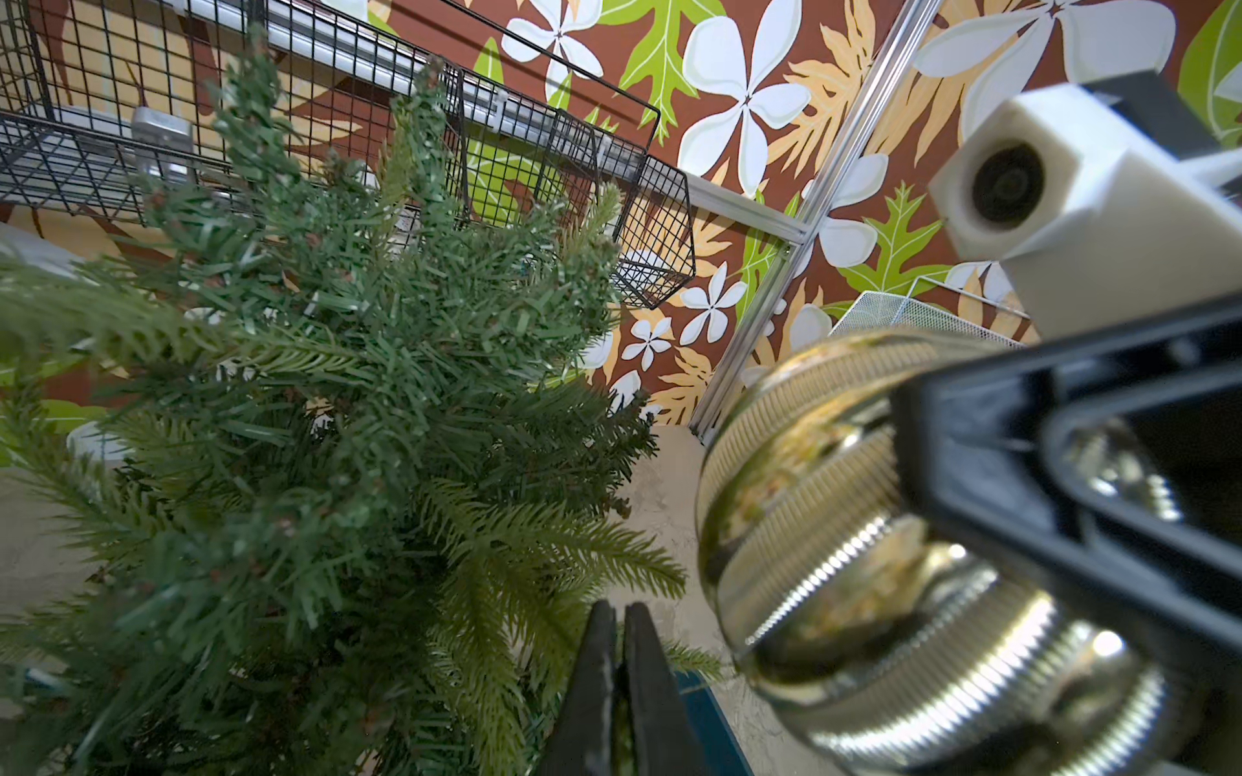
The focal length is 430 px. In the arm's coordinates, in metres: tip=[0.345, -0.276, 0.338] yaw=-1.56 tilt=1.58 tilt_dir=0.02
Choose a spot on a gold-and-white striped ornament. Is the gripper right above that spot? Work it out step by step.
Gold-and-white striped ornament: at (839, 537)
Where the gripper would land: (619, 628)
Offset right in the image ≈ 0.012 m
Offset up in the image ≈ -0.019 m (measured in the arm's xy plane; from this camera angle, the point appears above the landing spot)
Image right, in the arm's axes = (cos(yaw), sin(yaw)) = (cos(-1.56), sin(-1.56)) = (0.011, -1.000)
Image up, in the arm's axes = (-sin(yaw), cos(yaw)) = (1.000, 0.011)
Move = offset right * image right + offset up * image up = 0.012 * (0.011, -1.000) + (-0.019) * (1.000, 0.011) = (-0.019, -0.012) m
Goal = tip + move = (0.345, -0.276) + (-0.019, -0.012) = (0.326, -0.288) m
Length of the move = sqrt((-0.019)^2 + (-0.012)^2) = 0.022 m
Lined up (within 0.02 m)? 0.022 >= 0.02, so no
